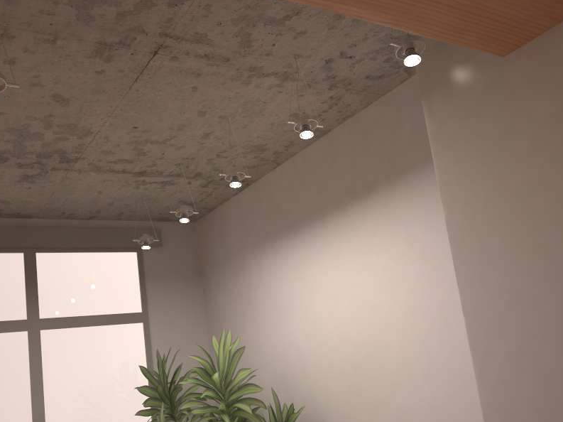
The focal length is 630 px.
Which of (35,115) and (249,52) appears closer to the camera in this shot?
(249,52)

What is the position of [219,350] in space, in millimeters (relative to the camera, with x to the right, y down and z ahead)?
(-451, 1016, 4534)

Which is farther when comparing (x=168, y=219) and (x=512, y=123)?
(x=168, y=219)

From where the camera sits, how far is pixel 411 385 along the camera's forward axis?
3.83 meters

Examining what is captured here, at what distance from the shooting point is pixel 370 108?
14.0 ft

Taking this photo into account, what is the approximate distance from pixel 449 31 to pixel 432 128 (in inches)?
24.5

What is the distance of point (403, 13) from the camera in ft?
6.86

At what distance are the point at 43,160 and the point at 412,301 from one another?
2.71 metres

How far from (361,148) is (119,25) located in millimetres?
1894

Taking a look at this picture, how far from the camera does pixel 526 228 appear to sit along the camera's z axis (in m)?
2.36

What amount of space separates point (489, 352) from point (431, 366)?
1274 millimetres

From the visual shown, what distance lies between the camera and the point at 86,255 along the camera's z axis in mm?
5868

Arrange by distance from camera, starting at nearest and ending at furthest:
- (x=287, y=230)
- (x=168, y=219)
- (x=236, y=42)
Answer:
(x=236, y=42), (x=287, y=230), (x=168, y=219)

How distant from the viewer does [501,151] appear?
2.47m

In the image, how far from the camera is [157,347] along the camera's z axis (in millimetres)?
5963

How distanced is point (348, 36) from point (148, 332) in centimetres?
368

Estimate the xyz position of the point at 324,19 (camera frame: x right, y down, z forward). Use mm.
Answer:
(219, -955, 3189)

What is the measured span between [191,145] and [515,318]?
110 inches

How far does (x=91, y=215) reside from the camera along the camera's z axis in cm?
586

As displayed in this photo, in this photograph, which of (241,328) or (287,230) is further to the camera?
(241,328)

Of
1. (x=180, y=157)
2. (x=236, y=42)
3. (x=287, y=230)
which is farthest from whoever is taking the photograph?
(x=287, y=230)

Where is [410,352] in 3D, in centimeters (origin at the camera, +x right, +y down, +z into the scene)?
(80, 89, 385)

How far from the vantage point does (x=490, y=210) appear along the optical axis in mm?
2502
